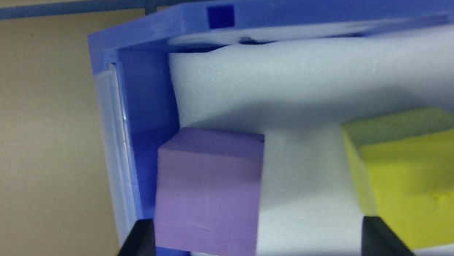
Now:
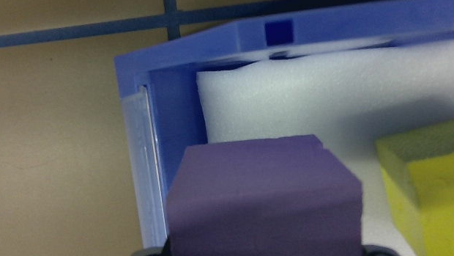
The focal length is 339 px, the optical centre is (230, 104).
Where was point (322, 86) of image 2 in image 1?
[291, 72]
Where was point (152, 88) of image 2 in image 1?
[121, 66]
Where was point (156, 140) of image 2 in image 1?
[124, 117]
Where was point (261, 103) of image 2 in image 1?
[231, 86]
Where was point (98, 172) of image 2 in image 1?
[76, 147]
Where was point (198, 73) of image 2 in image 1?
[170, 54]
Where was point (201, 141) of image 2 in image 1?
[173, 120]
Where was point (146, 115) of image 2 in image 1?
[115, 92]
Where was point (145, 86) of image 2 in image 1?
[114, 64]
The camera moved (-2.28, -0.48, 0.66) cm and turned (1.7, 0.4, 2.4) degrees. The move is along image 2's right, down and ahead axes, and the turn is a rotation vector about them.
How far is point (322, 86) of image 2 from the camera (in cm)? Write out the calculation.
Same point in image 1: (291, 72)
Lens distortion: small
Without the rotation = (291, 72) rotated by (-1.7, -0.4, -2.4) degrees = (287, 80)
Parallax in x = 287 - 322 = -35 px
Pixels from centre = 287 - 230 = 57 px
Depth = (focal length · move right - pixels from centre · move ahead) / parallax = (339 · (-2.28) - 57 · 0.66) / (-35) = (-772.92 - 37.62) / (-35) = -810.54 / (-35) = 23.2 cm
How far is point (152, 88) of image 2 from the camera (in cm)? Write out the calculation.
Same point in image 1: (121, 66)
Lens distortion: small
Without the rotation = (121, 66) rotated by (-1.7, -0.4, -2.4) degrees = (117, 81)
Parallax in x = 117 - 152 = -35 px
Pixels from centre = 117 - 230 = -113 px
Depth = (focal length · move right - pixels from centre · move ahead) / parallax = (339 · (-2.28) - (-113) · 0.66) / (-35) = (-772.92 - (-74.58)) / (-35) = -698.34 / (-35) = 20.0 cm
